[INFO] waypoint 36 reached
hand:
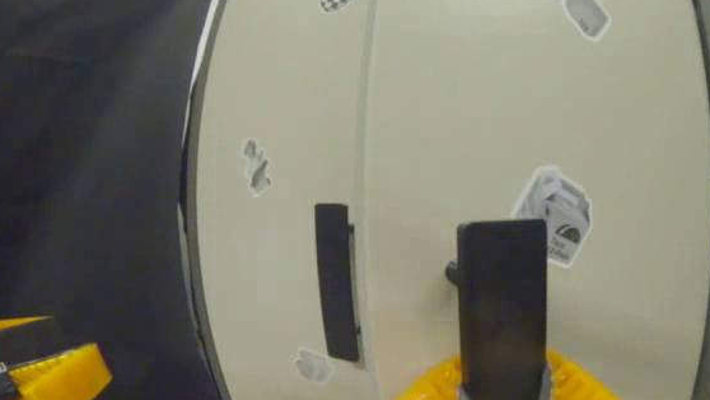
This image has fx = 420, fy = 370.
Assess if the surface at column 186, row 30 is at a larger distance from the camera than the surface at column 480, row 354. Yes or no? yes
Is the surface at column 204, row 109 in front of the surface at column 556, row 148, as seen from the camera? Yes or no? no
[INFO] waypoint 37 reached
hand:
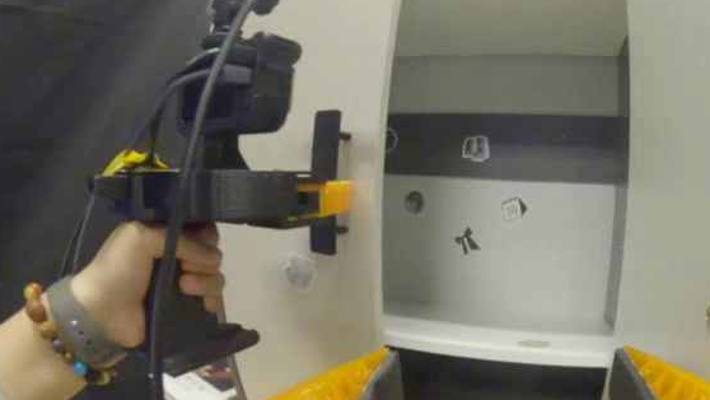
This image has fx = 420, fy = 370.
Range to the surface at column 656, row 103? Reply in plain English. I'd estimate 21.0 cm.
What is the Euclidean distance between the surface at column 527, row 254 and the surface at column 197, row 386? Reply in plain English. The distance is about 74.6 cm.
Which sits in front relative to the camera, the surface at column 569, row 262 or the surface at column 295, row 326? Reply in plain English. Going with the surface at column 295, row 326.
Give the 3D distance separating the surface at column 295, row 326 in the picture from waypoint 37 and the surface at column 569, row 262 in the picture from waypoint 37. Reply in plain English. About 42.3 cm, straight-line.
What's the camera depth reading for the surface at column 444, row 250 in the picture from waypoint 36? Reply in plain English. Approximately 29.1 cm.
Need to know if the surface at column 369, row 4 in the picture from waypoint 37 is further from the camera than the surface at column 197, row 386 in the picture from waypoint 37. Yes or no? no
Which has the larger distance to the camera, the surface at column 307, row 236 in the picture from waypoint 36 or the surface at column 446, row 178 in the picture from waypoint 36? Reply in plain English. The farther one is the surface at column 307, row 236 in the picture from waypoint 36.
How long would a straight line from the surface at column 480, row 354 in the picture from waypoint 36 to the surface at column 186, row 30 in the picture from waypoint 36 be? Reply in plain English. Around 131.5 cm.
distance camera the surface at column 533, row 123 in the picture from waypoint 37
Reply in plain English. That's 58.3 cm.
